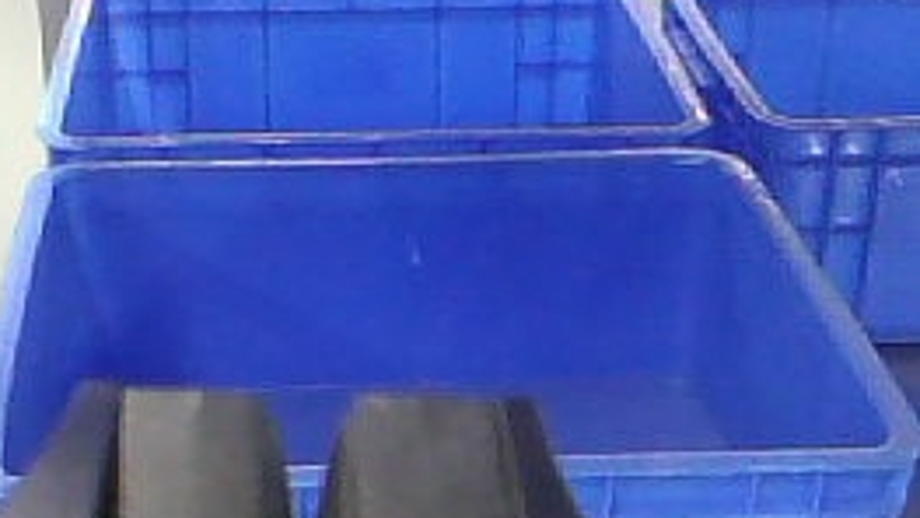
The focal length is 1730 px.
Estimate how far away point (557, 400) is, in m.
1.052
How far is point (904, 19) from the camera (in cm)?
133.4
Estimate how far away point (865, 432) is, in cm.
82.3
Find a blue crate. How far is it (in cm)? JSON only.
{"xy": [634, 292], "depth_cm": 104.9}
